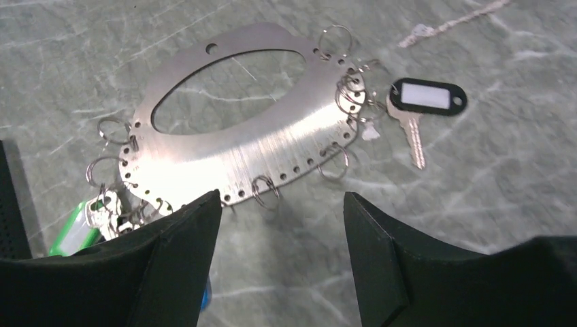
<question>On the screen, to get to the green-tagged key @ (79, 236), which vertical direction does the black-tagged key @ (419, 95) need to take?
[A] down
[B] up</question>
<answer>A</answer>
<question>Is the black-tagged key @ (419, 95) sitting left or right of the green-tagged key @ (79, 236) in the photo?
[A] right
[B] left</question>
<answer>A</answer>
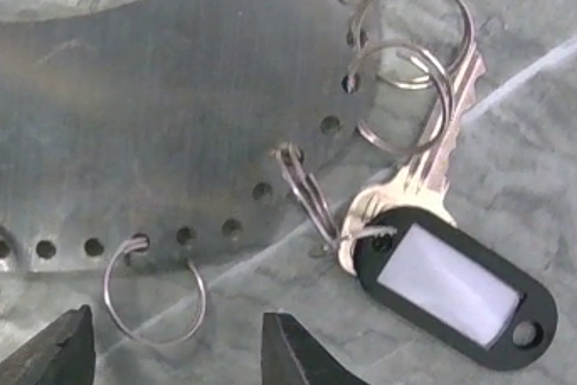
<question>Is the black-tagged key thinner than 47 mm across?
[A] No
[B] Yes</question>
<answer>B</answer>
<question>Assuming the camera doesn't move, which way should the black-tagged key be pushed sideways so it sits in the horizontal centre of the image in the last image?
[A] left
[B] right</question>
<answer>A</answer>
